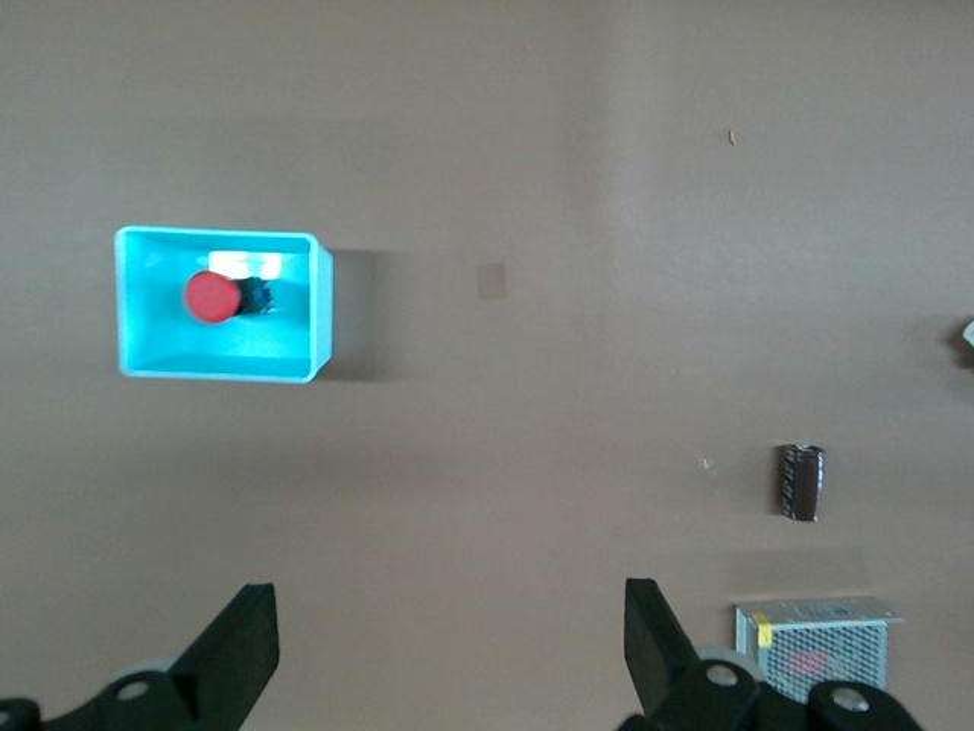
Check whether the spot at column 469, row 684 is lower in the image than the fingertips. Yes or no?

yes

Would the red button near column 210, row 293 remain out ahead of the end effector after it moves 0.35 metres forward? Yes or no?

no

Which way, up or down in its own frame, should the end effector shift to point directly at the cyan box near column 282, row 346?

up

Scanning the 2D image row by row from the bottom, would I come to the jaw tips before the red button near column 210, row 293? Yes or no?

yes

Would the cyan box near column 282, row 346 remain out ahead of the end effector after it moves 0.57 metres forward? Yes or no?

no

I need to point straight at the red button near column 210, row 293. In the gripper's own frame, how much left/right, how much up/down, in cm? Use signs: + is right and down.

[-18.9, -9.6]

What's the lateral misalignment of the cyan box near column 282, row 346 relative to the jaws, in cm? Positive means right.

-17.0

